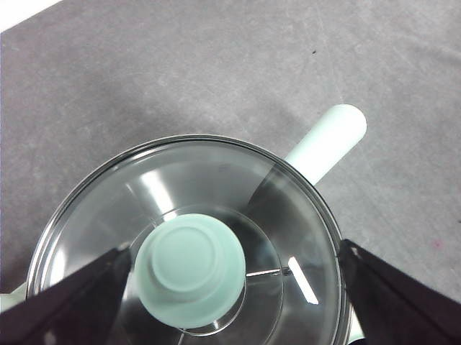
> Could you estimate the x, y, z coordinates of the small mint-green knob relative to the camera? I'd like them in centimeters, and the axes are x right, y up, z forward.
(-1.8, -3.6, 12.7)
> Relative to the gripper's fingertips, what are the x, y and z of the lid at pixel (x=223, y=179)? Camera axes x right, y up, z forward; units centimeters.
(-0.8, 2.6, 6.9)
